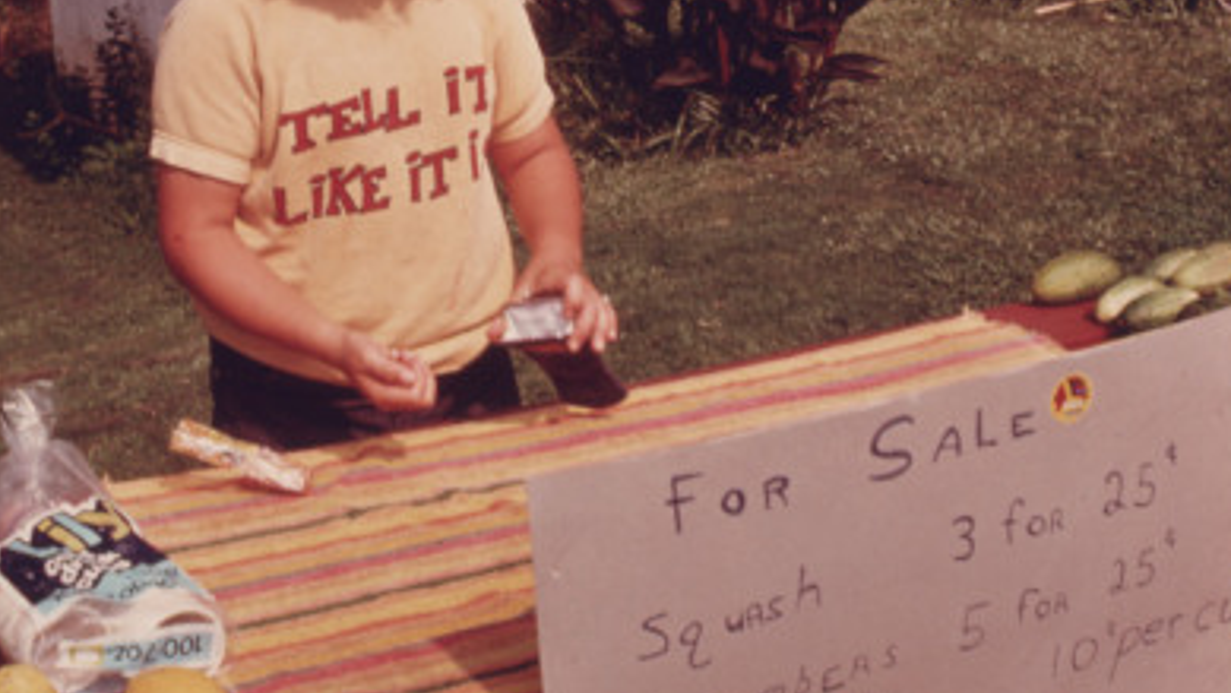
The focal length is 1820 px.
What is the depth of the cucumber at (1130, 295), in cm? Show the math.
Edges: (1095, 320), (1156, 277)
Physical size ≈ 11.8 cm
Size in pixels = √((1156 − 1095)² + (320 − 277)²) = 75 px
Depth = focal length × physical size ÷ size in pixels = 1820 × 11.8 ÷ 75 = 286.3 cm
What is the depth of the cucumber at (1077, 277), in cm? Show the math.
Edges: (1030, 284), (1124, 270)
Physical size ≈ 15.8 cm
Size in pixels = √((1124 − 1030)² + (284 − 270)²) = 95 px
Depth = focal length × physical size ÷ size in pixels = 1820 × 15.8 ÷ 95 = 302.7 cm
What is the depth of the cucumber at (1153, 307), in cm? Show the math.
Edges: (1115, 326), (1198, 293)
Physical size ≈ 13.6 cm
Size in pixels = √((1198 − 1115)² + (326 − 293)²) = 89 px
Depth = focal length × physical size ÷ size in pixels = 1820 × 13.6 ÷ 89 = 278.1 cm
